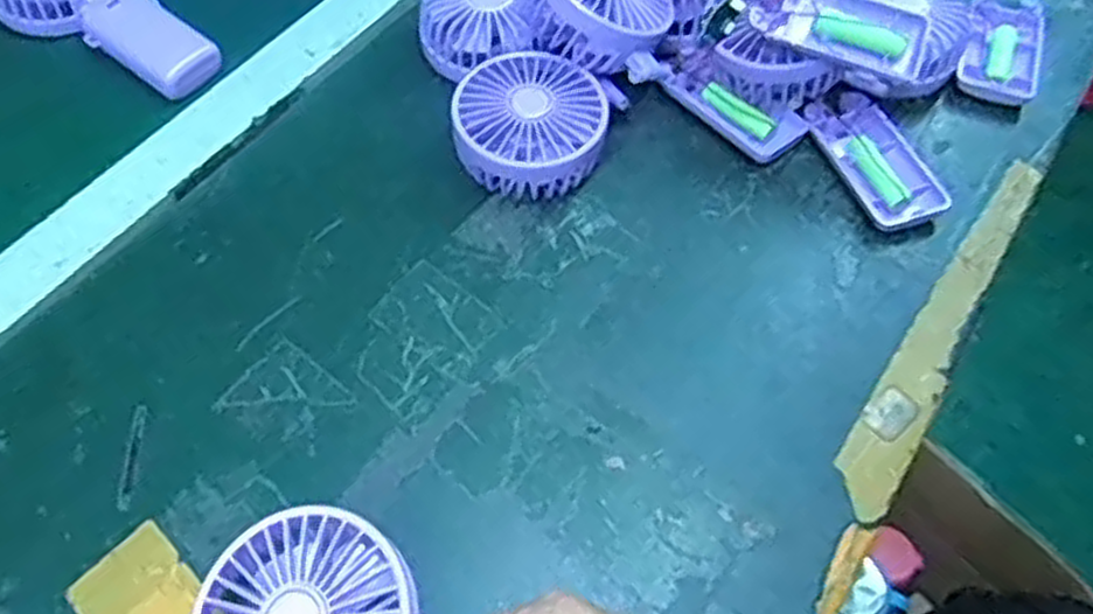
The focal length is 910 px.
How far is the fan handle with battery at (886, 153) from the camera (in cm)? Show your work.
Edges: (839, 92), (930, 221)
Physical size ≈ 9.1 cm
Size in pixels = sqrt((930 - 839)^2 + (221 - 92)^2) = 158 px
Depth = focal length * physical size / size in pixels = 910 * 9.1 / 158 = 52.4 cm
